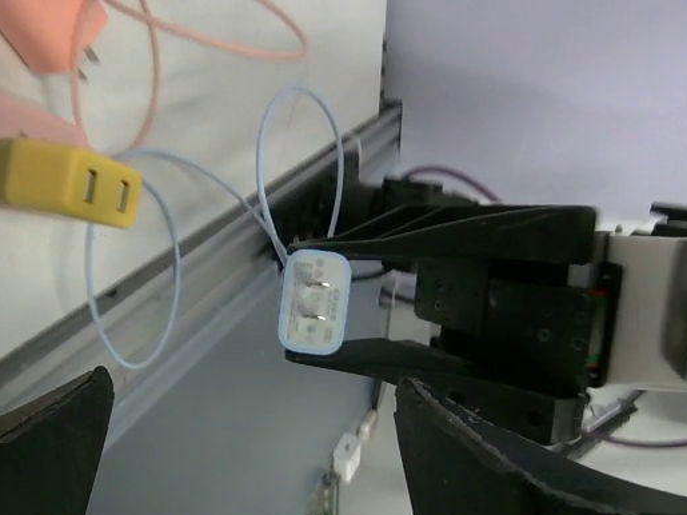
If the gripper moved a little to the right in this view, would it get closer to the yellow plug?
No
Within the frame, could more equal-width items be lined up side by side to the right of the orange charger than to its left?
Yes
